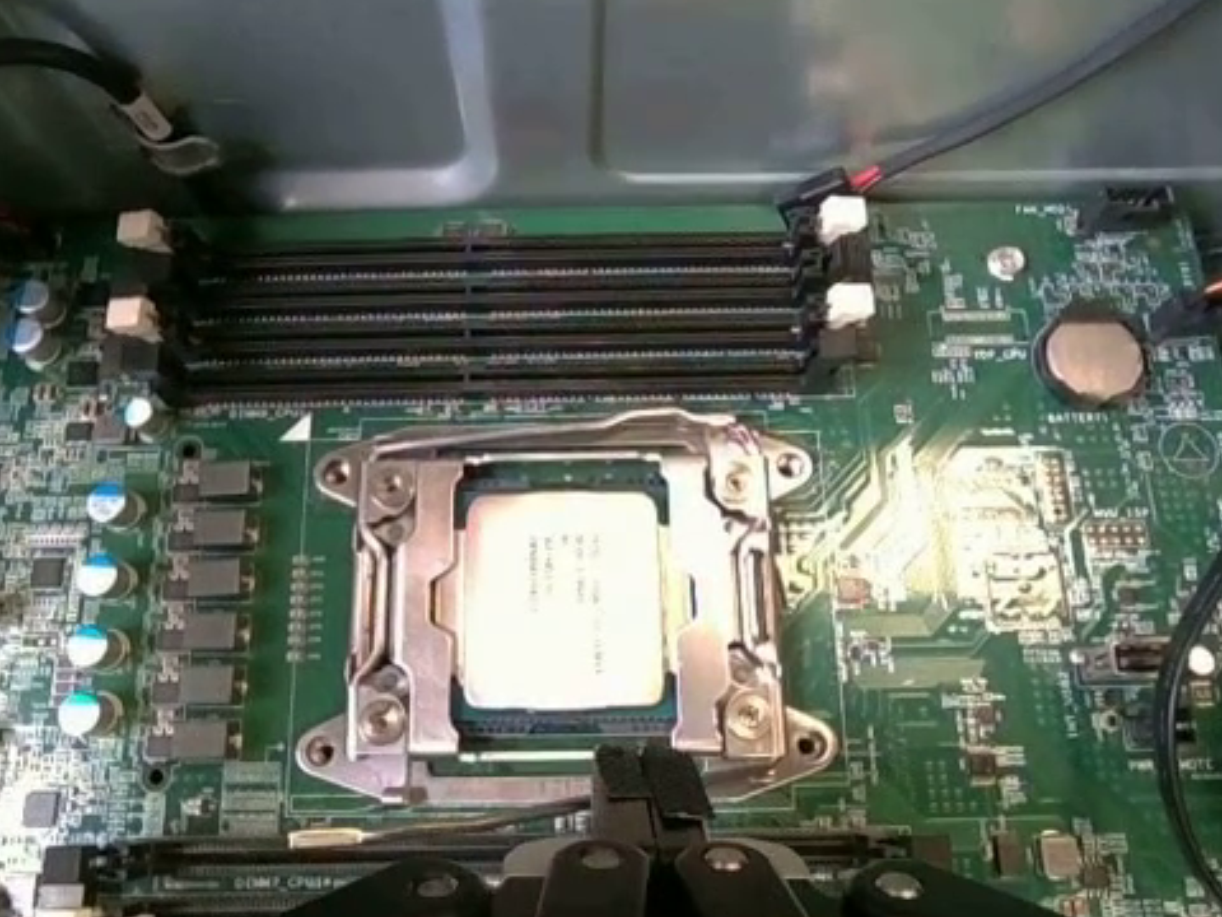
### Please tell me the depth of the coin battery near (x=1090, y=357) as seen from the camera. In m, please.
0.21 m

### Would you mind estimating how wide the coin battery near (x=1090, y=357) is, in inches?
1 in

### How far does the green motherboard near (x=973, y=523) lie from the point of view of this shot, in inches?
8 in

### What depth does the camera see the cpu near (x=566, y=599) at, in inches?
8 in

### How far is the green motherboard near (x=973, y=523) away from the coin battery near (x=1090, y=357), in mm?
45 mm

